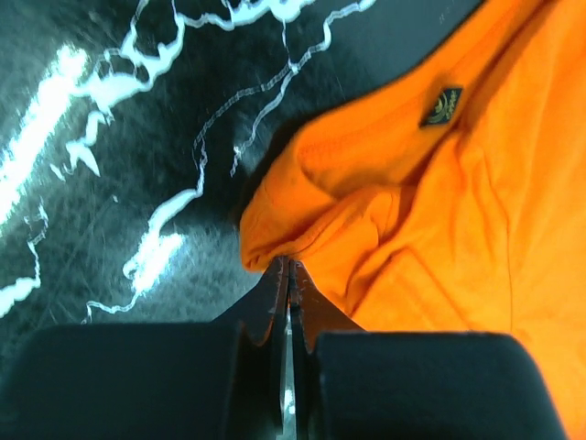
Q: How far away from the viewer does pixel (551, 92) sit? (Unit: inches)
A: around 6.6 in
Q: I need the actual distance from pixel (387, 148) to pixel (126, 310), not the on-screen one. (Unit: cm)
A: around 13.8 cm
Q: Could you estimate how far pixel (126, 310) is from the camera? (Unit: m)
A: around 0.161 m
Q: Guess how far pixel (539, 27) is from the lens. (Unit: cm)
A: around 14.8 cm
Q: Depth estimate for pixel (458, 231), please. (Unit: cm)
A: around 18.0 cm
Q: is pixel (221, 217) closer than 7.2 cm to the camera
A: nope
